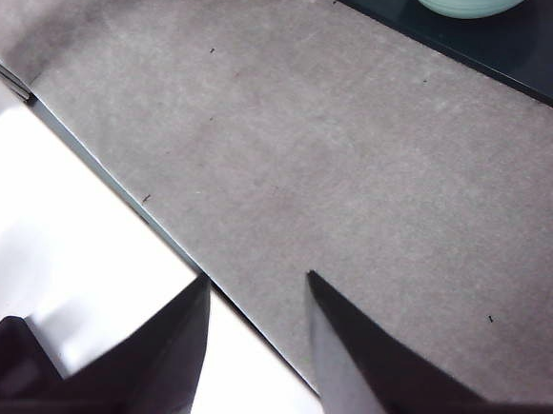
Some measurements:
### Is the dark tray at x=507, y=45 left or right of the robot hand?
Right, I think.

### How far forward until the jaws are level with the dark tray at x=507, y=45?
The dark tray at x=507, y=45 is 23.8 centimeters ahead.

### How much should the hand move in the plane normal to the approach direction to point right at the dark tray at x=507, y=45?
It's 19.0 centimeters right and 5.2 centimeters up in the gripper's frame.

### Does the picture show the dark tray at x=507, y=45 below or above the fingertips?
The dark tray at x=507, y=45 appears above the fingertips in the picture.

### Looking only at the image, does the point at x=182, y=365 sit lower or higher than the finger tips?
The point at x=182, y=365 is lower in the image.

